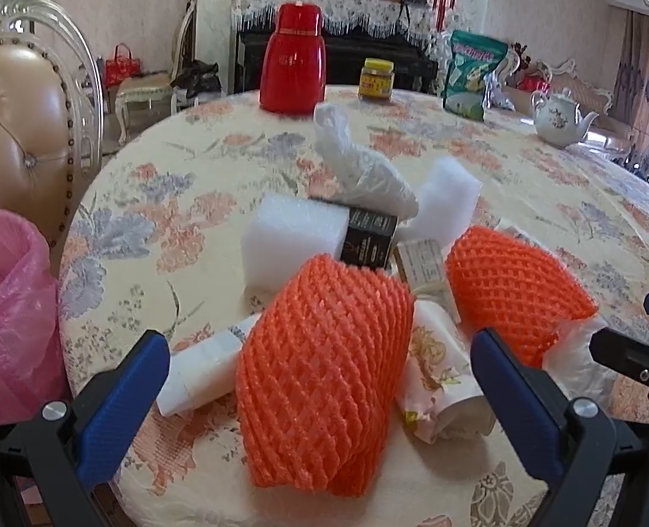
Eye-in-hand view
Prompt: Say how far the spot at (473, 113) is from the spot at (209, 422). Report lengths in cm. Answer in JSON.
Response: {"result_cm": 95.2}

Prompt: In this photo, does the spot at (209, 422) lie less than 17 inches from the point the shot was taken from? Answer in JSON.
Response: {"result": true}

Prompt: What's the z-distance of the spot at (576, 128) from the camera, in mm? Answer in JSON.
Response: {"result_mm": 766}

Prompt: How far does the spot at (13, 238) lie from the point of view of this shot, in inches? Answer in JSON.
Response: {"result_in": 9.6}

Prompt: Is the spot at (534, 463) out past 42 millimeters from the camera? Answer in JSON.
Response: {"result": true}

